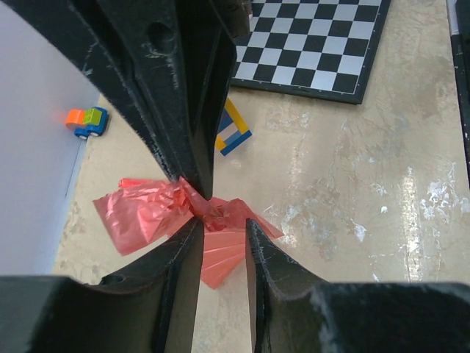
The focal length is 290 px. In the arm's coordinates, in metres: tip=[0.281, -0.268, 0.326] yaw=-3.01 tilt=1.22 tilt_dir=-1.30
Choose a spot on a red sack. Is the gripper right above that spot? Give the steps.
Red sack: pixel (147, 209)
Where the gripper would land: (223, 226)
Error right in the picture ≈ -0.029 m
Error up in the picture ≈ 0.005 m
Picture right, in the arm's axes = (cos(yaw), sin(yaw)) = (cos(-3.01), sin(-3.01)) = (-0.991, -0.131)
Picture up, in the arm's axes = (-sin(yaw), cos(yaw)) = (0.131, -0.991)
Move = error right * picture right + error up * picture up = -0.029 * (-0.991, -0.131) + 0.005 * (0.131, -0.991) = (0.029, -0.001) m
New position = tip + move = (0.281, -0.268) + (0.029, -0.001) = (0.310, -0.269) m
Length of the move = sqrt(0.029^2 + (-0.001)^2) = 0.029 m
Lined up (within 0.02 m)? 0.029 >= 0.02, so no
